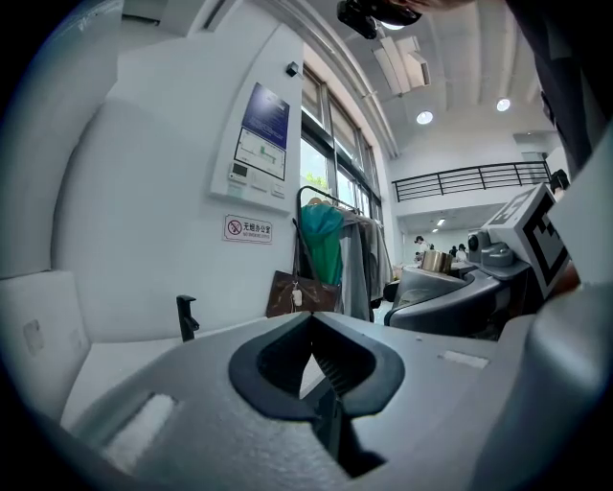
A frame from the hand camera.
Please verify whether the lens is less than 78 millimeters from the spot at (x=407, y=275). No
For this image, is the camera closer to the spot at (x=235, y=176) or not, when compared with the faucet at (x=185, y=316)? No
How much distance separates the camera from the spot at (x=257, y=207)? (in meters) ~0.670 meters
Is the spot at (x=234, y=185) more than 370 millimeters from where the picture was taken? Yes
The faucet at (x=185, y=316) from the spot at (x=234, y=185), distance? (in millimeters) ~514 millimeters
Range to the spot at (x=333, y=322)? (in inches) ~3.5 inches
